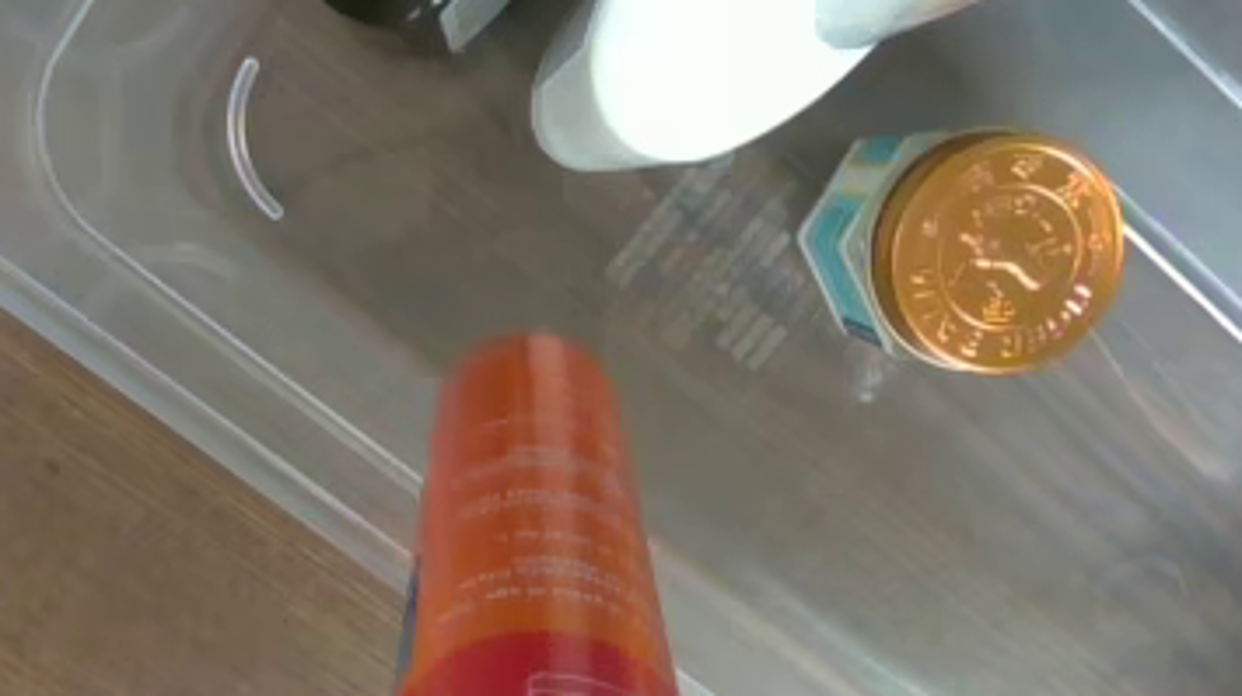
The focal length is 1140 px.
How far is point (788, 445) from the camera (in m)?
0.250
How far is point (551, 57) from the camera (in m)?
0.203
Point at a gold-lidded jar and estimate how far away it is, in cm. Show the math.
Pixel: (1002, 253)
Opposite edges: (872, 253), (1124, 253)
Span in the image = 1124 − 872 = 252 px
True span ≈ 4.2 cm
Depth = focal length × true span / span in the image = 1140 × 4.2 / 252 = 19.0 cm
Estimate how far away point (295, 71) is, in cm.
22.8
